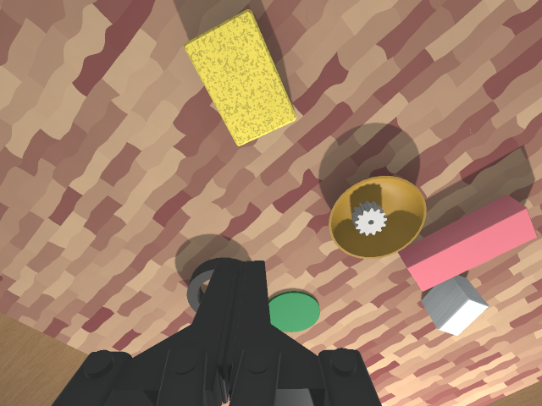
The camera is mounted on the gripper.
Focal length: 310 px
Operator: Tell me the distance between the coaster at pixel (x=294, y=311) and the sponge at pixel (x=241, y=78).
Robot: 13.8 inches
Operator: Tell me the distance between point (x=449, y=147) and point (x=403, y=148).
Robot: 2.2 inches
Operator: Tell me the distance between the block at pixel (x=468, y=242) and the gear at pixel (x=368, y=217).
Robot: 5.2 inches
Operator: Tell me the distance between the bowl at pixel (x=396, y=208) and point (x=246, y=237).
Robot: 7.9 inches
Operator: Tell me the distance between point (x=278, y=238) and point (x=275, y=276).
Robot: 2.6 inches
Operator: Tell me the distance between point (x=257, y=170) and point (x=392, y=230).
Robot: 7.7 inches
